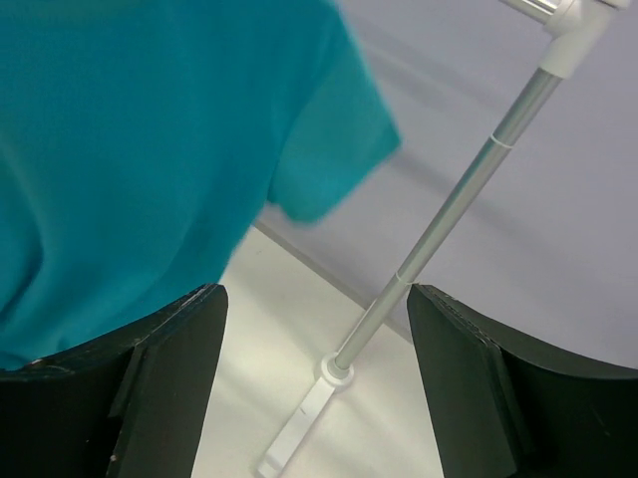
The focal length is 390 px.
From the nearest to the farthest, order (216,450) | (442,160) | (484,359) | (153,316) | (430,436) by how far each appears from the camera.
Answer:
(484,359) < (153,316) < (216,450) < (442,160) < (430,436)

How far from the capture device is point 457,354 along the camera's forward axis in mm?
98

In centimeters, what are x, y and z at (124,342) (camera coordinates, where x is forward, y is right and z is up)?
(8.7, -4.3, -2.3)

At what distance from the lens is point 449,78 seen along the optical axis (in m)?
0.514

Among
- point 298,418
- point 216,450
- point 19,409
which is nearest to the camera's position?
point 19,409

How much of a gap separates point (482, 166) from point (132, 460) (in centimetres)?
33.9

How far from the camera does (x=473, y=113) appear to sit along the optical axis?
0.520 metres

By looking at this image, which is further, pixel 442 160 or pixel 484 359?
pixel 442 160

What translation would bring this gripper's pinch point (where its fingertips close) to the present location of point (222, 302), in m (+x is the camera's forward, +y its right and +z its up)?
(0.001, -0.036, -0.004)

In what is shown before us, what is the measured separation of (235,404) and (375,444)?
213 millimetres

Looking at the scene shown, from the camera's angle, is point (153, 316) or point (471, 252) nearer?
point (153, 316)

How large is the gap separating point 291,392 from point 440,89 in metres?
0.478

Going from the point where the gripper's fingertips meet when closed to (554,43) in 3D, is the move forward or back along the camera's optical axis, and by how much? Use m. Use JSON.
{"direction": "forward", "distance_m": 0.130}

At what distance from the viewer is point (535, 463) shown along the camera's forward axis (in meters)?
0.067

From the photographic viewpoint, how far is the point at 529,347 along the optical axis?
0.269 feet

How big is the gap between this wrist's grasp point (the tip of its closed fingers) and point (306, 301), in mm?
563

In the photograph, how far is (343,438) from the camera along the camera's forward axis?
55.9 centimetres

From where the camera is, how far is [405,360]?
69.3cm

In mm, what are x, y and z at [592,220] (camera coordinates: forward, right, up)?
(510, 364, 22)

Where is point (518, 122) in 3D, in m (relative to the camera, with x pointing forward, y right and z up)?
(0.314, 0.164, 0.092)

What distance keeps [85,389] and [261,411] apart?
53.1 centimetres

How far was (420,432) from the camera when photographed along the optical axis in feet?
1.997

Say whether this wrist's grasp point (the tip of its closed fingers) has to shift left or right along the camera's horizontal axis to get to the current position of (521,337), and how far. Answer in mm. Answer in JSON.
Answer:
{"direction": "right", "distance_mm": 48}

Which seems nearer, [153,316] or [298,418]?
[153,316]

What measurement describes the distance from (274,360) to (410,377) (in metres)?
0.241

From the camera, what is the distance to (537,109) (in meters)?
0.304

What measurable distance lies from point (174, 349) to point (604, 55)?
526 millimetres
